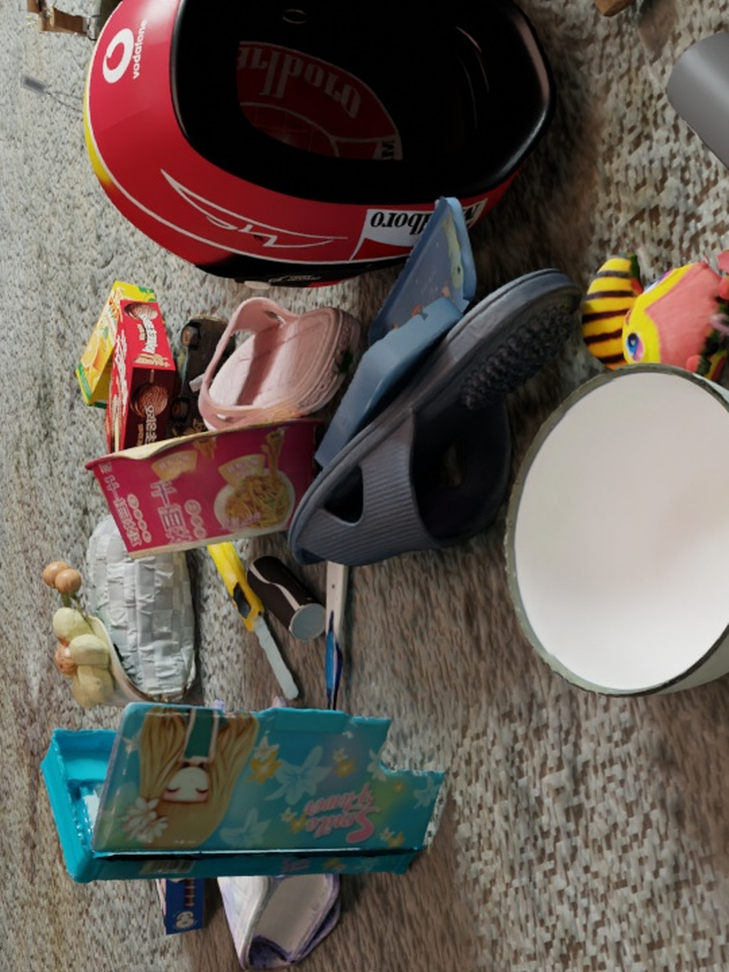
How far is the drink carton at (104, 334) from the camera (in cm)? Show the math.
Edges: (144, 287), (86, 404)
Real size: about 13.2 cm
Size in pixels = sqrt((144 - 86)^2 + (404 - 287)^2) = 131 px
Focal length: about 1240 px
Depth = focal length * real size / size in pixels = 1240 * 13.2 / 131 = 124.9 cm
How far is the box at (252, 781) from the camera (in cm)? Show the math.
Edges: (48, 796), (443, 783)
Real size: about 23.1 cm
Size in pixels = sqrt((443 - 48)^2 + (796 - 783)^2) = 395 px
Depth = focal length * real size / size in pixels = 1240 * 23.1 / 395 = 72.5 cm
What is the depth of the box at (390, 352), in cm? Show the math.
Edges: (461, 207), (321, 468)
Real size: about 18.0 cm
Size in pixels = sqrt((461 - 321)^2 + (468 - 207)^2) = 296 px
Depth = focal length * real size / size in pixels = 1240 * 18.0 / 296 = 75.4 cm
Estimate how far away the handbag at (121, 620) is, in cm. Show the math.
Edges: (109, 515), (109, 704)
Real size: about 16.3 cm
Size in pixels = 704 - 515 = 189 px
Depth = focal length * real size / size in pixels = 1240 * 16.3 / 189 = 106.9 cm
